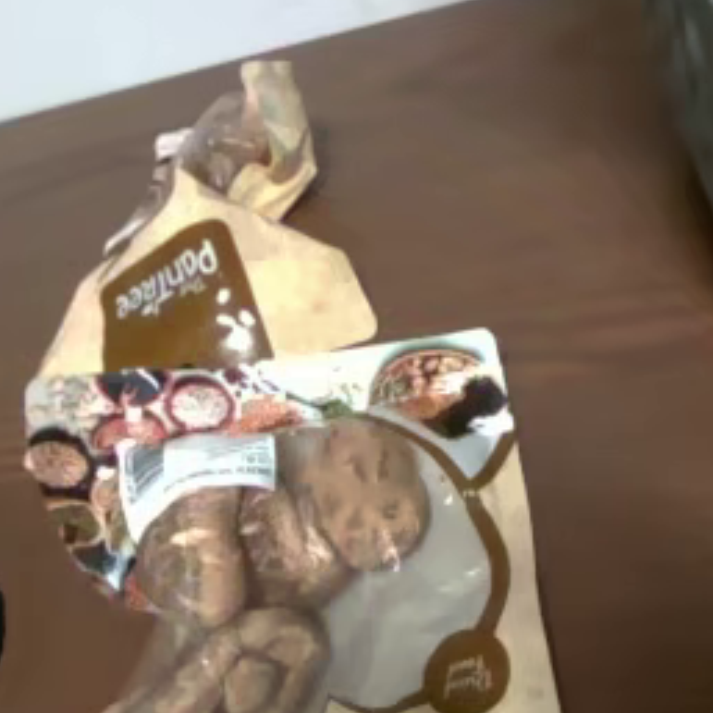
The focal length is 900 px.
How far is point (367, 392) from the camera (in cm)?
30.6
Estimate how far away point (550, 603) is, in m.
0.262
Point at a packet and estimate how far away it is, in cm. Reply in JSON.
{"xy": [303, 520], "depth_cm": 25.8}
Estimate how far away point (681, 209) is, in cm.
38.5
